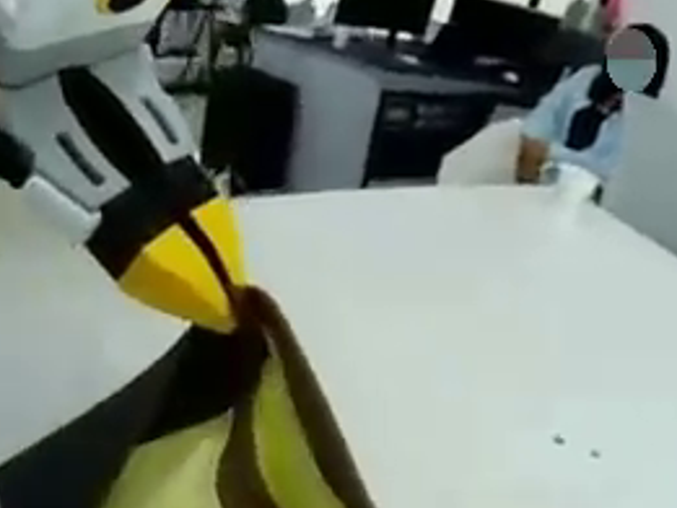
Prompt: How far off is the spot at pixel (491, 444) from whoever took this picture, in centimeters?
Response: 37.5 centimeters.

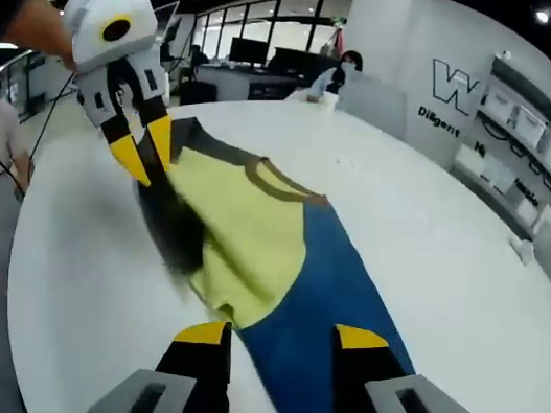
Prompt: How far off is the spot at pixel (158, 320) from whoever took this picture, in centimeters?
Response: 14.2 centimeters.

